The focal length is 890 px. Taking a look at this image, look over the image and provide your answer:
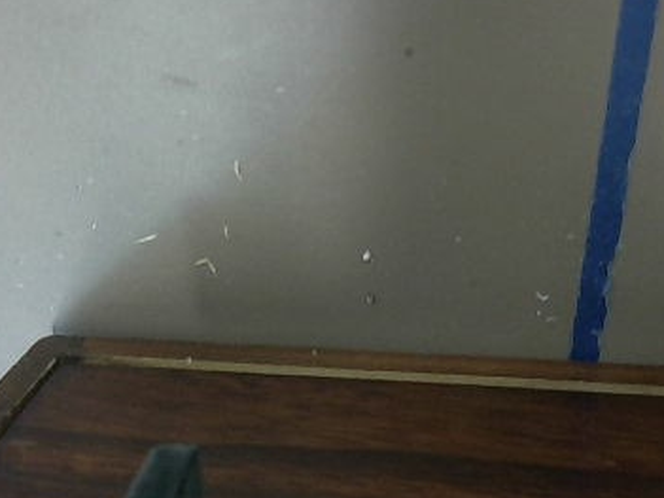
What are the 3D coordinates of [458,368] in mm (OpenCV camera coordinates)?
(41, 39, 284)

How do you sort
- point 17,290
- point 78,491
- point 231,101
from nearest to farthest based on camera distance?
point 78,491 < point 231,101 < point 17,290

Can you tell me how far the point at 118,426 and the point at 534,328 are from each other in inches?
5.17

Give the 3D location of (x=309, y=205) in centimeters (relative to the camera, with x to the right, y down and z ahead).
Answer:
(-0.7, -1.3, 27.5)

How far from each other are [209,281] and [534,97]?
0.393 ft

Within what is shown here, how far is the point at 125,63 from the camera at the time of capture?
266 millimetres

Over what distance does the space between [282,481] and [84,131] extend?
4.84 inches

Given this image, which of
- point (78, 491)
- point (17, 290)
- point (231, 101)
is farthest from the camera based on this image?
point (17, 290)

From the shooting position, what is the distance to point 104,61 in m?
0.27

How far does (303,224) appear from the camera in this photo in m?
0.28

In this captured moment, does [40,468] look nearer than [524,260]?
Yes

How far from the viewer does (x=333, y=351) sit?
11.60 inches

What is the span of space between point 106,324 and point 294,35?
0.12m

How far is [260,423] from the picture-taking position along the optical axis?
0.865 ft

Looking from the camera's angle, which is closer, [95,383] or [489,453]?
[489,453]

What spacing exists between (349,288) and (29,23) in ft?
0.41

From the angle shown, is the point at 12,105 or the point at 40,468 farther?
the point at 12,105

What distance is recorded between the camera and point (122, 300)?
0.990ft

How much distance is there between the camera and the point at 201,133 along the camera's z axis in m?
0.27

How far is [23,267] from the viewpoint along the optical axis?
0.993ft

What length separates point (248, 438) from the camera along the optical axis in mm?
257

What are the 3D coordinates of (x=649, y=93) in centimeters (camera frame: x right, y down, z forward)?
(8.9, -4.4, 24.3)

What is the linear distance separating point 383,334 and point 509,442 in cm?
5.9
